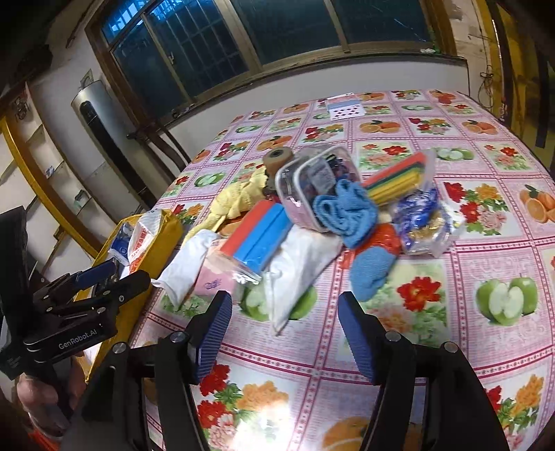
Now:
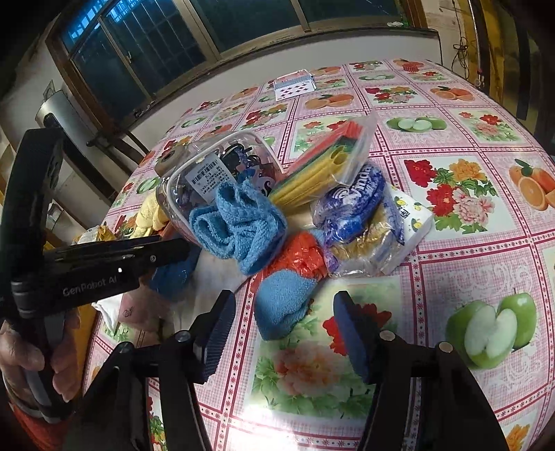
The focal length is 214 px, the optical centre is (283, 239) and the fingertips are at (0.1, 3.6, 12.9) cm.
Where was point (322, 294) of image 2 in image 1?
[393, 269]
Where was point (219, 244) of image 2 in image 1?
[338, 222]
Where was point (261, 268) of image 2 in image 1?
[359, 244]
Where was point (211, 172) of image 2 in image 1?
[322, 171]
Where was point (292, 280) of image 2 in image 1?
[382, 254]
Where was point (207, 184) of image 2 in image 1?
[319, 180]
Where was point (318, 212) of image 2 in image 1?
[397, 210]
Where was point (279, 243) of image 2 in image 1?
[372, 228]
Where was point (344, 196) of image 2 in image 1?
[417, 200]
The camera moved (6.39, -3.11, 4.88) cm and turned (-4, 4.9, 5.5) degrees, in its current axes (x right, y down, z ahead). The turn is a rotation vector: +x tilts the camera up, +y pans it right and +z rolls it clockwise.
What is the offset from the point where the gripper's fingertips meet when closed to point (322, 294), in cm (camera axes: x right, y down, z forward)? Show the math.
In image 1: (393, 269)
Lens distortion: too large to triangulate
Depth ≈ 14.2 cm
Right of the camera ≈ 2.7 cm
Down from the camera ≈ 3.8 cm
From the fingertips = (right, down, depth) - fingertips = (2.7, 3.8, 14.2) - (0.1, 3.6, 12.9) = (2.6, 0.2, 1.3) cm
Between the fingers? maybe
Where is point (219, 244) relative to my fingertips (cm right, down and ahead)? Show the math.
In image 1: (338, 222)
Lens distortion: small
With the camera's turn undone = (338, 222) rotated by (4, -4.9, -5.5) degrees = (317, 203)
Parallax in x = 317 - 219 = 98 px
Pixels from centre = 317 - 283 = 34 px
Depth = (focal length * move right - pixels from centre * move ahead) / parallax = (214 * 6.39 - 34 * 4.88) / 98 = (1367.46 - 165.92) / 98 = 1201.54 / 98 = 12.3 cm
Right of the camera ≈ -3.8 cm
Down from the camera ≈ 0.3 cm
From the fingertips = (right, down, depth) - fingertips = (-3.8, 0.3, 12.3) - (0.1, 3.6, 12.9) = (-3.9, -3.3, -0.6) cm
Between the fingers? no
